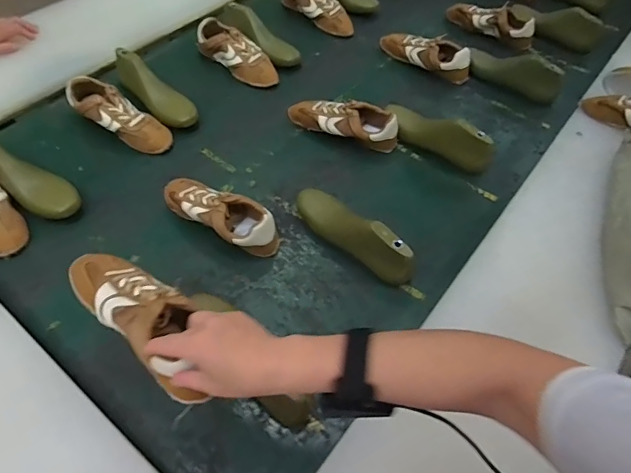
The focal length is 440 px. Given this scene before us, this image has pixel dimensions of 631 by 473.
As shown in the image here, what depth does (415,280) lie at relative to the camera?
0.718 m

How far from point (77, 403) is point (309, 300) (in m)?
0.338

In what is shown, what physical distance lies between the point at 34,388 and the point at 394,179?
64.8 cm

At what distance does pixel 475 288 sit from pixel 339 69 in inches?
24.92

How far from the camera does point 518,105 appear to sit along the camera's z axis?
39.34 inches

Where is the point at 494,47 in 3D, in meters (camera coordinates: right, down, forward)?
(0.480, -0.506, 1.169)

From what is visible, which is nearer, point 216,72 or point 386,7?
point 216,72

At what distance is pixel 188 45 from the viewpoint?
104.5cm

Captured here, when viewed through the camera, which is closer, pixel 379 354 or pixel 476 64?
pixel 379 354

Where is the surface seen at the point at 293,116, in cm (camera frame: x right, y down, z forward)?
(-4.7, -25.1, 91.8)

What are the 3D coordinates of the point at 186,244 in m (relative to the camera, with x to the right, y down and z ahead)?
(-0.211, 0.013, 0.717)

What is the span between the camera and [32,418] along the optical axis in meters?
0.516

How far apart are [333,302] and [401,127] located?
0.412m

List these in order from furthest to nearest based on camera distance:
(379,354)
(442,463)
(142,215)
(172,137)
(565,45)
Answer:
1. (565,45)
2. (172,137)
3. (142,215)
4. (442,463)
5. (379,354)

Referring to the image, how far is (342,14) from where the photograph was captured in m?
1.116

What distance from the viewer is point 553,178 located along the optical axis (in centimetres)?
73.2

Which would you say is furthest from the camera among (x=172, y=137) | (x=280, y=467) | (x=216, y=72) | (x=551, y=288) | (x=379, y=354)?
(x=216, y=72)

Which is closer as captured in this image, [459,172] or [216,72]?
[459,172]

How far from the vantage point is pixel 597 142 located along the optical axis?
0.866 metres

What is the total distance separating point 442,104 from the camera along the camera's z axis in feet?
3.253

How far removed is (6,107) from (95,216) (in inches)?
13.09

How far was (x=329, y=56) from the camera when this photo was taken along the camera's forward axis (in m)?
1.067

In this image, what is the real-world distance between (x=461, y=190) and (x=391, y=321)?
0.326 meters
